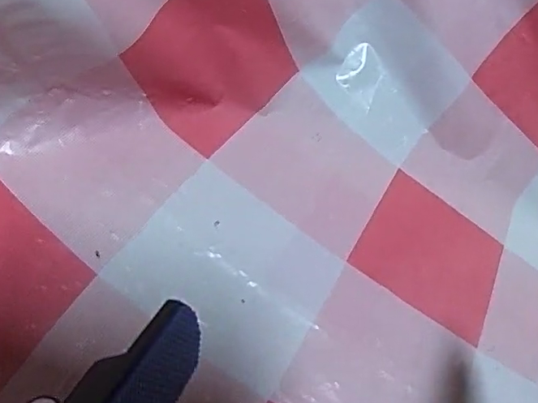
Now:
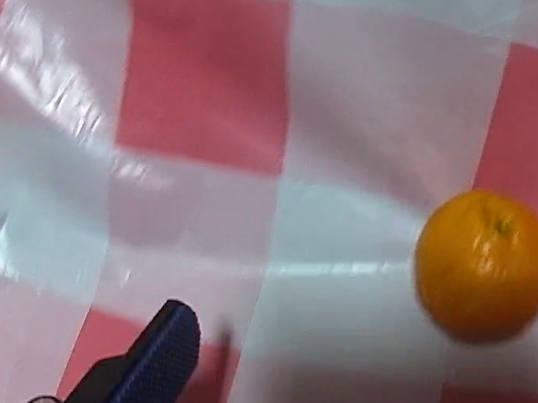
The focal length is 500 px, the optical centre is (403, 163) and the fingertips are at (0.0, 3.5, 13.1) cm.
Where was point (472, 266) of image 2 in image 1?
out of view
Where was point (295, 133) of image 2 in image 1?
out of view
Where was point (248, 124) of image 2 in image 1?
out of view
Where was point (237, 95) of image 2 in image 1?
out of view
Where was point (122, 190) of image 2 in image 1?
[457, 109]
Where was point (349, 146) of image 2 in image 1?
out of view
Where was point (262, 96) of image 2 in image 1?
out of view
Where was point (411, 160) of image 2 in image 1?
out of view
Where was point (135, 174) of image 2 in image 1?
[471, 105]
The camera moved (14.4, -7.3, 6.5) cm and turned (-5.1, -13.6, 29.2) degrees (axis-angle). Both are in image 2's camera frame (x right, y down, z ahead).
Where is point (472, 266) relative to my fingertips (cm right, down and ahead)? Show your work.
In image 1: out of view, so can't triangulate
Estimated depth ≈ 11.8 cm
Right of the camera = (x − centre x) × depth ÷ focal length = (472 − 403) × 11.8 ÷ 500 = 1.6 cm
Down from the camera = (y − centre y) × depth ÷ focal length = (266 − 163) × 11.8 ÷ 500 = 2.4 cm
From the fingertips = (right, down, depth) − fingertips = (1.6, 2.4, 11.8) − (0.0, 3.5, 13.1) = (1.6, -1.1, -1.3) cm
Between the fingers? maybe
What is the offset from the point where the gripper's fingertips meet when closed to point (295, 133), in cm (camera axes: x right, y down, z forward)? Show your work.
In image 1: out of view, so can't triangulate
Estimated depth ≈ 14.4 cm
Right of the camera = (x − centre x) × depth ÷ focal length = (295 − 403) × 14.4 ÷ 500 = -3.1 cm
Down from the camera = (y − centre y) × depth ÷ focal length = (133 − 163) × 14.4 ÷ 500 = -0.9 cm
From the fingertips = (right, down, depth) − fingertips = (-3.1, -0.9, 14.4) − (0.0, 3.5, 13.1) = (-3.1, -4.4, 1.3) cm
Between the fingers? no
